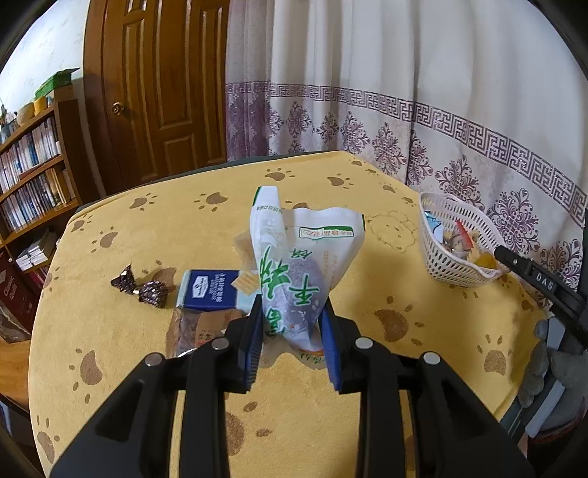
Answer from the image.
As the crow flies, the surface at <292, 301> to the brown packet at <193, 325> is 5.8 in.
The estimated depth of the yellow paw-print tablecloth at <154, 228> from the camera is 13.0 in.
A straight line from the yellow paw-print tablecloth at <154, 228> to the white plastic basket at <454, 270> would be 17.8 in long.
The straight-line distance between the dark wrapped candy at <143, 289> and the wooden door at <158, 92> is 45.1 in.
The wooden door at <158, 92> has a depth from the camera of 32.1 in.
